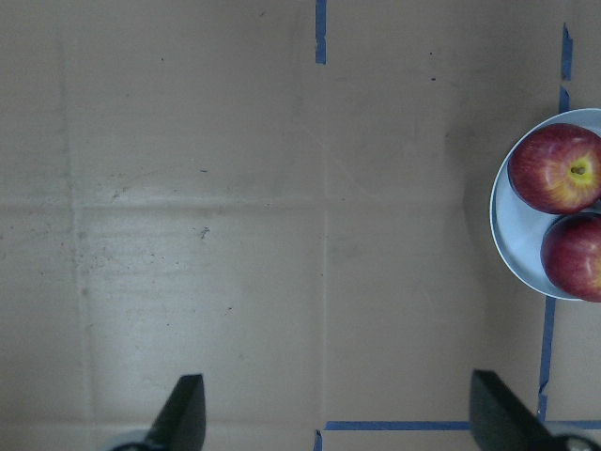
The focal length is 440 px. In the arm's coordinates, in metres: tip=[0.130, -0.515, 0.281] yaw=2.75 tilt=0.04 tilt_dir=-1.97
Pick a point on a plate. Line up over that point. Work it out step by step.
Plate: at (518, 225)
Spot straight below the gripper: (317, 267)
Error right in the image ≈ 0.199 m
Error up in the image ≈ 0.038 m
Image right, in the arm's axes = (cos(yaw), sin(yaw)) = (cos(2.75), sin(2.75)) = (-0.924, 0.382)
Image up, in the arm's axes = (-sin(yaw), cos(yaw)) = (-0.382, -0.924)
Move = error right × image right + error up × image up = 0.199 × (-0.924, 0.382) + 0.038 × (-0.382, -0.924) = (-0.198, 0.041) m
Goal = tip + move = (0.130, -0.515) + (-0.198, 0.041) = (-0.068, -0.474) m
Length of the move = √((-0.198)² + 0.041²) = 0.202 m
Lined up to begin with (within 0.02 m)? 0.202 ≥ 0.02, so no
